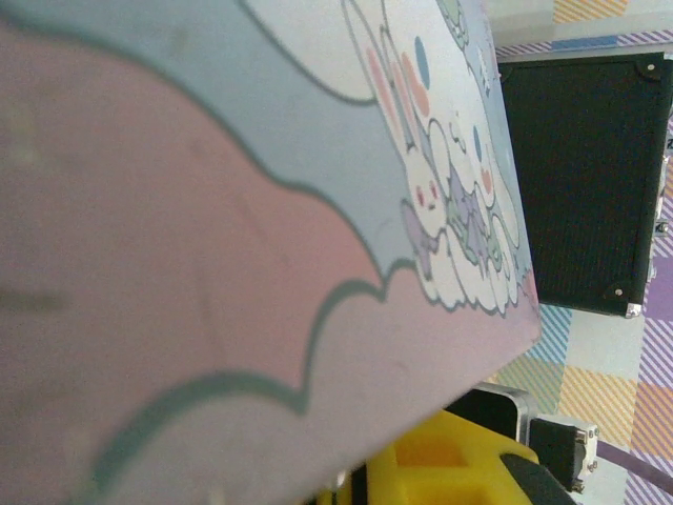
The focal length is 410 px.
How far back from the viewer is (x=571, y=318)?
23.76 inches

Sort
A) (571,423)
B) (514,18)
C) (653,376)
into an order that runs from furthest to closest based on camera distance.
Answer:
1. (514,18)
2. (653,376)
3. (571,423)

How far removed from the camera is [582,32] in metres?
0.613

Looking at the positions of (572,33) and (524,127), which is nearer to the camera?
(524,127)

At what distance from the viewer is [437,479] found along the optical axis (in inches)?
2.29

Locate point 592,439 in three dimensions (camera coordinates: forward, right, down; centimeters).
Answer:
(16.7, 10.7, 7.6)

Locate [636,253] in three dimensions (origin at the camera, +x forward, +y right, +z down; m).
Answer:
(0.435, 0.326, -0.001)

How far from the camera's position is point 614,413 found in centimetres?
55.7

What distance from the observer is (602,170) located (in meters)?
0.461

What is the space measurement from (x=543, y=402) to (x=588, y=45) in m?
0.549

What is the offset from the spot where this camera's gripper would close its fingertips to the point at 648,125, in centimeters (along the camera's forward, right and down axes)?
(35.5, 34.7, -17.6)

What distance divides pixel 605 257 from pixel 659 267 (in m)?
0.203

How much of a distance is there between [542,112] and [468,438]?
53.3 centimetres

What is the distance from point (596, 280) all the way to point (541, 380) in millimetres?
222

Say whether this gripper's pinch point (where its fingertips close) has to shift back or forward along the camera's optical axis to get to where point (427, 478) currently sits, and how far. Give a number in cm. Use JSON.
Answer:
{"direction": "back", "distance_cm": 3.4}

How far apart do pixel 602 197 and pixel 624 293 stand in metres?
0.108

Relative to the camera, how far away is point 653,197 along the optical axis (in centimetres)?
43.9

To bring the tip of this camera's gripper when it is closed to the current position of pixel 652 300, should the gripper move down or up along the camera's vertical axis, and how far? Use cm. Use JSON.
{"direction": "down", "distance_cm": 2.9}

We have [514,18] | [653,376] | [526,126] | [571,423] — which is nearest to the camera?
[571,423]

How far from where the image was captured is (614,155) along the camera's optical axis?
0.458 metres

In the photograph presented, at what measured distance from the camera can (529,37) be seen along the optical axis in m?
0.641

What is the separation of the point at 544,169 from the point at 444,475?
51.0cm

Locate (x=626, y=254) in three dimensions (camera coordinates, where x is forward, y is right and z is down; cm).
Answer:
(43.9, 31.8, 0.0)

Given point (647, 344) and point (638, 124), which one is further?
point (647, 344)

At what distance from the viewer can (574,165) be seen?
475mm

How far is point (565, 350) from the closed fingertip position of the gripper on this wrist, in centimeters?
61.9
